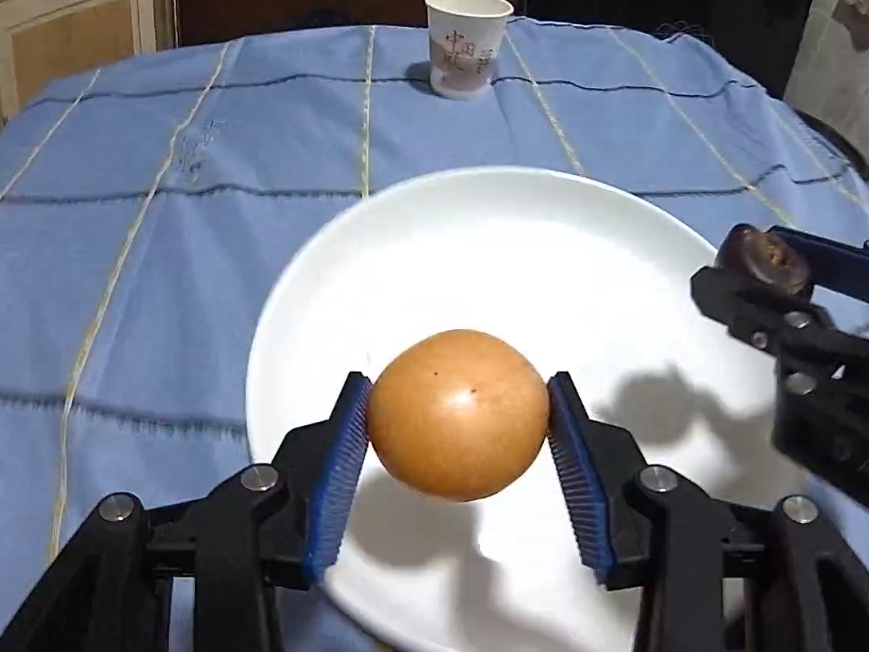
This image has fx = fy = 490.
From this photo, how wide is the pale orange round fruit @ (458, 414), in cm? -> 4 cm.
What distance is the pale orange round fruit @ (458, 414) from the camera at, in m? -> 0.10 m.
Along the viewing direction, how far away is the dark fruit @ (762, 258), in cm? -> 15 cm.
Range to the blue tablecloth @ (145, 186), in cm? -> 30 cm.
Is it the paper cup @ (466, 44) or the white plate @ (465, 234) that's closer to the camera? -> The white plate.
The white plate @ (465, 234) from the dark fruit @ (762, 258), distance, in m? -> 0.16 m.
